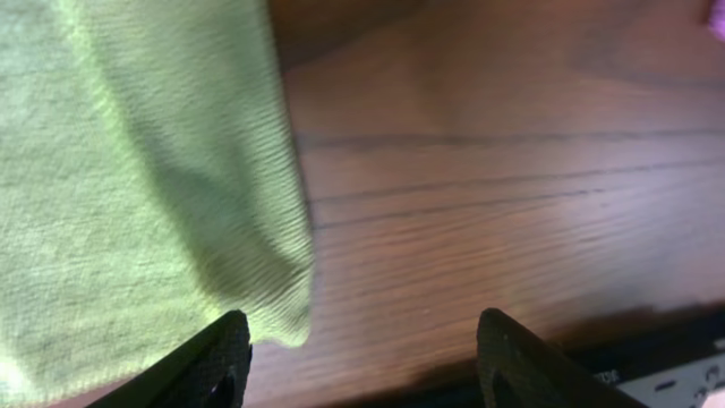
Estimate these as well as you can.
Prompt: How far from the camera would you say the spot at (717, 246) is?
Response: approx. 210 mm

Prompt: What is the distance between the camera and the spot at (367, 274)?
Response: approx. 159 mm

Prompt: How much farther than the spot at (432, 179) is the spot at (677, 296) from the camera?
Response: approx. 79 mm

Prompt: Find the depth of the spot at (360, 214).
Response: approx. 145 mm

Prompt: Q: distance between the spot at (367, 274) and the spot at (677, 296)?
Response: approx. 206 mm

Prompt: Judge whether the spot at (546, 169) lies more than 300 mm away from the camera. (yes/no)
Response: no

